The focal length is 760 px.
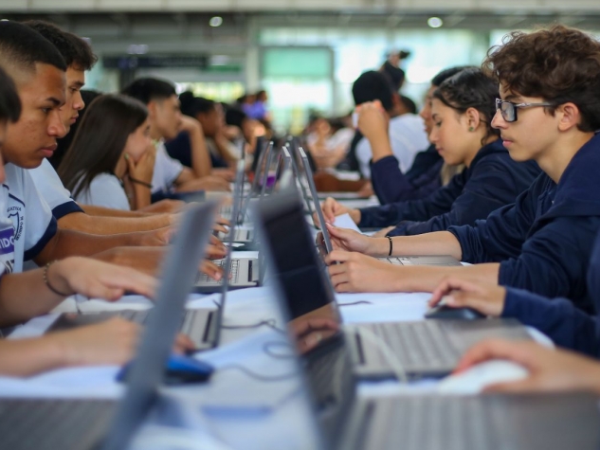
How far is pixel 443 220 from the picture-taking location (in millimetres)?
2682

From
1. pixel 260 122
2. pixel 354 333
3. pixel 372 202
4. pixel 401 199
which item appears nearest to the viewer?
pixel 354 333

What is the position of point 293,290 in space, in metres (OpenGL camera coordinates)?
(-0.01, -0.10, -1.14)

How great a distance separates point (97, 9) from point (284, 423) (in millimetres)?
13130

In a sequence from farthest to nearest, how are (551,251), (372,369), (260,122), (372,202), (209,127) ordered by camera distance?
(260,122) → (209,127) → (372,202) → (551,251) → (372,369)

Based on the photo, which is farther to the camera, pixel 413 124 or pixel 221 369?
pixel 413 124

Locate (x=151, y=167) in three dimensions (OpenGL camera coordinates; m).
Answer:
(-0.70, 0.27, -3.58)

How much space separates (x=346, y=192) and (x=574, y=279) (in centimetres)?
341

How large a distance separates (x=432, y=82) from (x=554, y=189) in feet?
5.52

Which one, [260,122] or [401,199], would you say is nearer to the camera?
[401,199]

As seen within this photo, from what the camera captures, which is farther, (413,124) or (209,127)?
(209,127)

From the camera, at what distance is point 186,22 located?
16053mm

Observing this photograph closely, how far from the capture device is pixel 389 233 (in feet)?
9.18

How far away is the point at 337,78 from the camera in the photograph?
16026mm

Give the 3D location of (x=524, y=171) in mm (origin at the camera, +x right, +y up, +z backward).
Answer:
(765, 184, -2576)

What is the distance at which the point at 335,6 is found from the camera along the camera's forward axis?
1307 centimetres

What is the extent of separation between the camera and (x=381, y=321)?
1415mm

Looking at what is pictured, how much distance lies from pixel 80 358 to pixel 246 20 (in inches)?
617

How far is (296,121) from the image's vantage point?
52.5ft

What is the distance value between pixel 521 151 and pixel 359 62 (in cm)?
1456

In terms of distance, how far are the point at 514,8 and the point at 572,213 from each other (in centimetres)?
1252

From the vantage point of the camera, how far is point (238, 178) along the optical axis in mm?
2610

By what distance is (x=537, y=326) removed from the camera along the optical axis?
1.36 m
